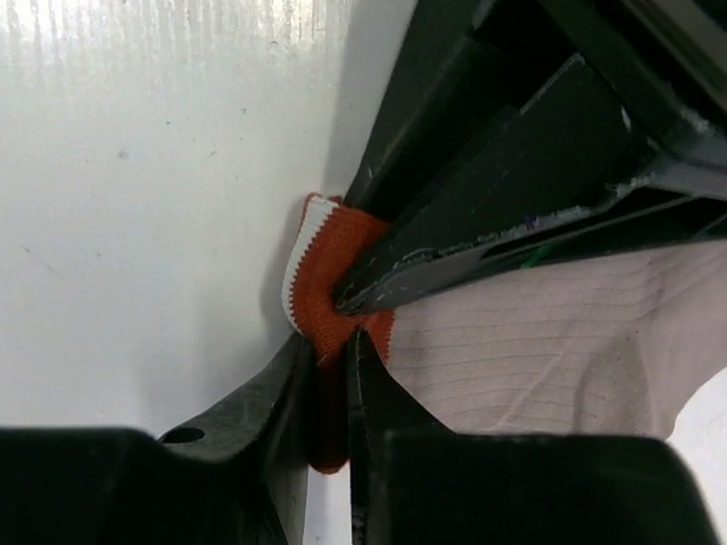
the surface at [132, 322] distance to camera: 13.6 cm
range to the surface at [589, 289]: 18.1 cm
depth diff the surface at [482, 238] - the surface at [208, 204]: -3.4 cm
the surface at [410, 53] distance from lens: 11.2 cm
